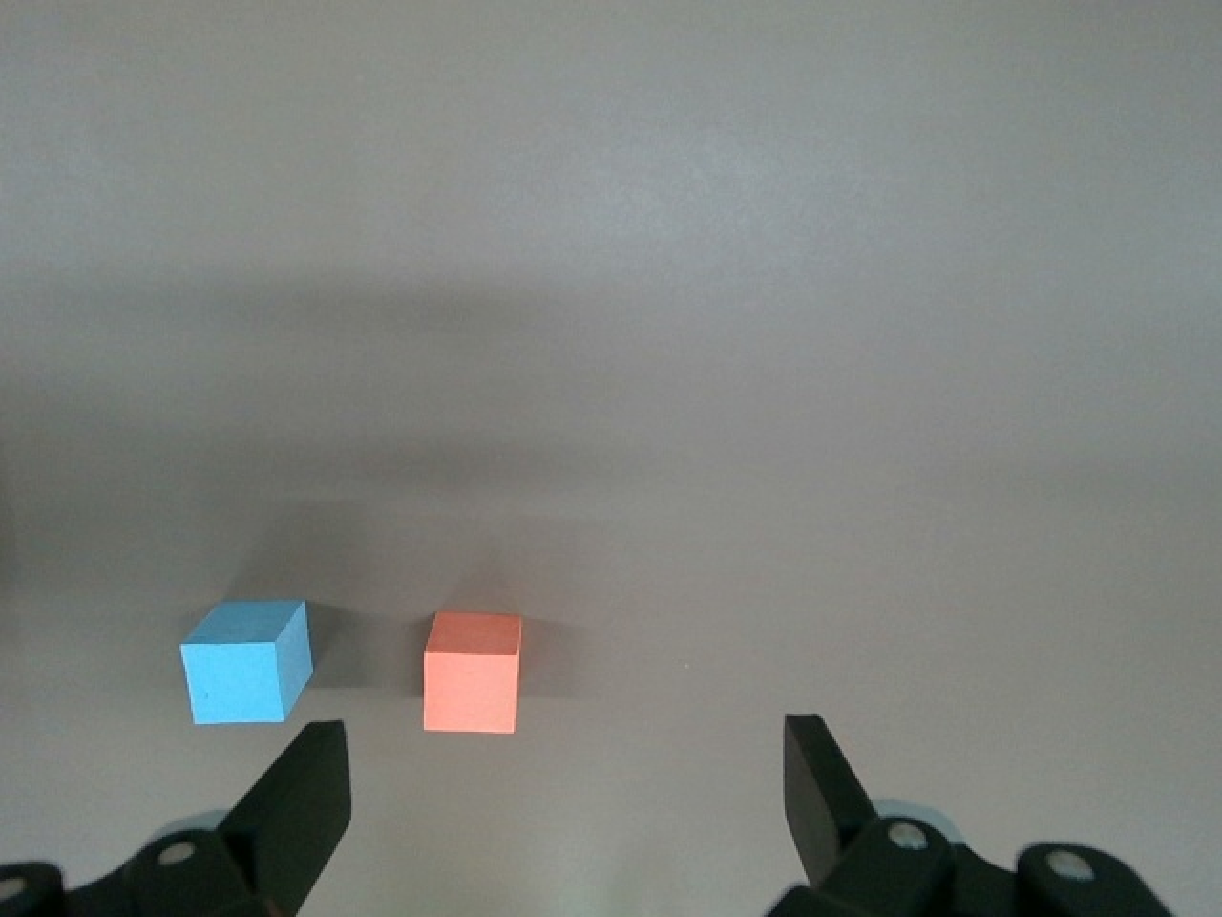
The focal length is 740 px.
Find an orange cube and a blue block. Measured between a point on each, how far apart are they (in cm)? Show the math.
Orange cube: pixel (472, 650), depth ≈ 49.2 cm
Blue block: pixel (249, 663), depth ≈ 47.2 cm
Gap across the image ≈ 14.1 cm
Depth gap = 49.2 − 47.2 = 2.0 cm
Total distance = √(gap across the image² + depth gap²) = √(14.1² + 2.0²) = 14.2 cm
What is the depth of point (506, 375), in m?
0.496
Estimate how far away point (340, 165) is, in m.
0.453
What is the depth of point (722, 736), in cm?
58.7
